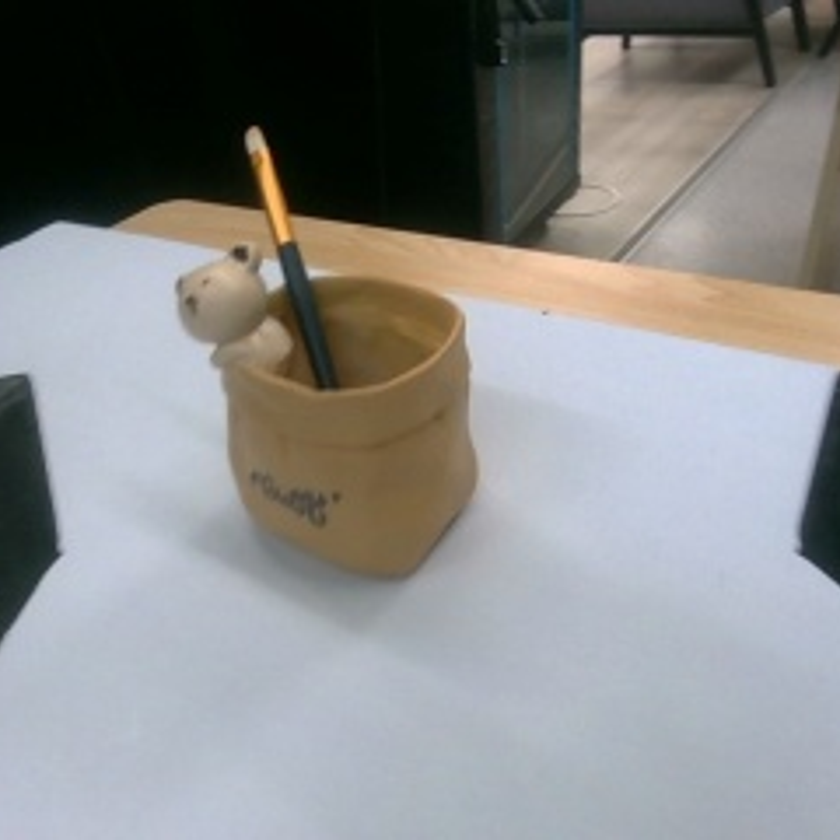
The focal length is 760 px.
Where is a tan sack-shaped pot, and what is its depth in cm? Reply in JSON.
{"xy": [351, 456], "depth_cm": 21.9}
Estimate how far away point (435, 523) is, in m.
0.248
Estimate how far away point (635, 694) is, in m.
0.207
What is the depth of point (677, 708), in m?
0.202
